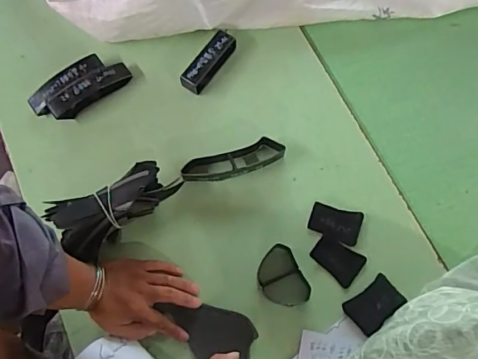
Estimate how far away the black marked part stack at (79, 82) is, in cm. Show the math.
Endpoints: (38, 116), (120, 62)
Real size ~ 16.0 cm
Apparent size = sqrt((120 - 38)**2 + (116 - 62)**2) = 98 px
Focal length ~ 440 px
Distance from the camera = focal length * real size / apparent size = 440 * 16.0 / 98 = 71.8 cm
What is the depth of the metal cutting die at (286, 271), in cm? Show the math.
Endpoints: (273, 245), (304, 303)
Real size ~ 9.3 cm
Apparent size = sqrt((304 - 273)**2 + (303 - 245)**2) = 66 px
Distance from the camera = focal length * real size / apparent size = 440 * 9.3 / 66 = 62.0 cm
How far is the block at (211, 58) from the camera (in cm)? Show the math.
Endpoints: (230, 34), (186, 88)
Real size ~ 11.4 cm
Apparent size = sqrt((230 - 186)**2 + (88 - 34)**2) = 70 px
Distance from the camera = focal length * real size / apparent size = 440 * 11.4 / 70 = 71.7 cm
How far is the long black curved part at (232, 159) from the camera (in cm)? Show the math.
Endpoints: (182, 178), (285, 146)
Real size ~ 16.4 cm
Apparent size = sqrt((285 - 182)**2 + (178 - 146)**2) = 108 px
Distance from the camera = focal length * real size / apparent size = 440 * 16.4 / 108 = 66.8 cm
